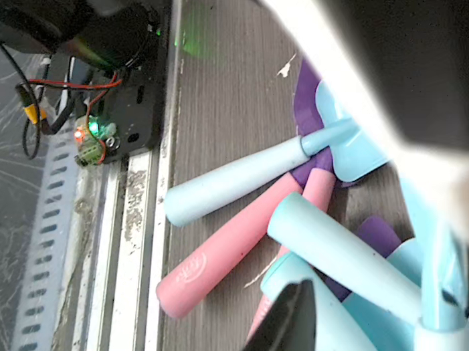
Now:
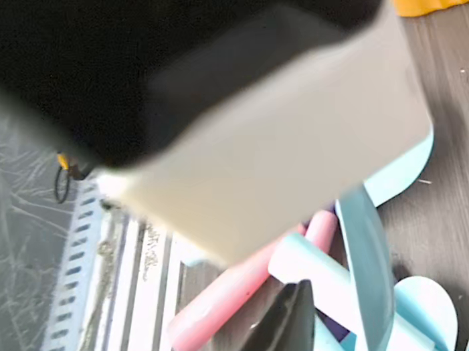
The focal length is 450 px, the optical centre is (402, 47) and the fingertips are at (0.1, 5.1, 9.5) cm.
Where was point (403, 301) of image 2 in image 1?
[407, 261]
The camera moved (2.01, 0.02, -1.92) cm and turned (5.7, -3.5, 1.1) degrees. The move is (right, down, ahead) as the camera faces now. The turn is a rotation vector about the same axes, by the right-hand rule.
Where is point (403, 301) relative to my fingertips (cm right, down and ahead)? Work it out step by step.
In image 1: (407, 261)
Lens distortion: small
With the camera's turn undone = (407, 261) rotated by (-5.7, 3.5, -1.1) degrees = (440, 319)
Parallax in x = 440 - 403 = 37 px
Pixels from centre = 440 - 402 = 38 px
Depth = (focal length * move right - pixels from centre * move ahead) / parallax = (450 * 2.01 - 38 * (-1.92)) / 37 = (904.5 - (-72.96)) / 37 = 977.46 / 37 = 26.4 cm
Right of the camera: about 0.1 cm
Down from the camera: about 13.9 cm
Offset = (right, down, depth) - fingertips = (0.1, 13.9, 26.4) - (0.1, 5.1, 9.5) = (0.0, 8.8, 16.9) cm
Would closing now pinch that exact spot? no
